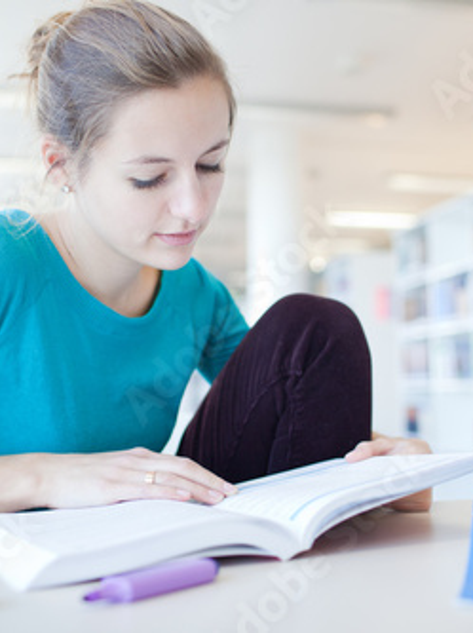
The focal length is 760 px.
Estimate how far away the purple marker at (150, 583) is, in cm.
52.1
